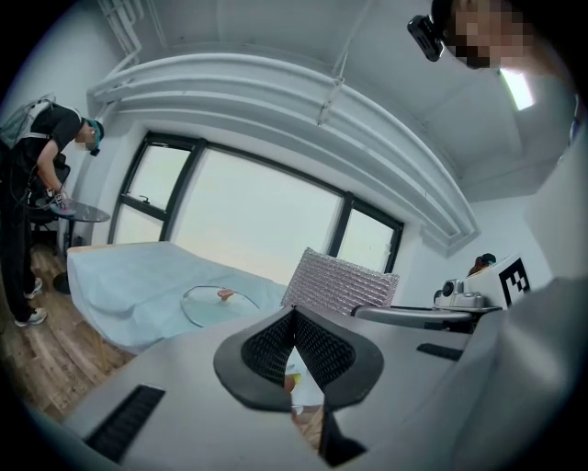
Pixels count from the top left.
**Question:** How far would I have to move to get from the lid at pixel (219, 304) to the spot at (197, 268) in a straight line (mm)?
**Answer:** 373

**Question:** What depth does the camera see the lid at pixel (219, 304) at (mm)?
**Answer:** 465

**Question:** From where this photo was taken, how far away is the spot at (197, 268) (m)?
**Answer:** 0.707

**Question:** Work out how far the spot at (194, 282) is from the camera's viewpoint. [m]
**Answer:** 0.537

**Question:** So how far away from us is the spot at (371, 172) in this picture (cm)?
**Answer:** 118.6

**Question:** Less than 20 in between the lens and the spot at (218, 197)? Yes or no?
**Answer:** No

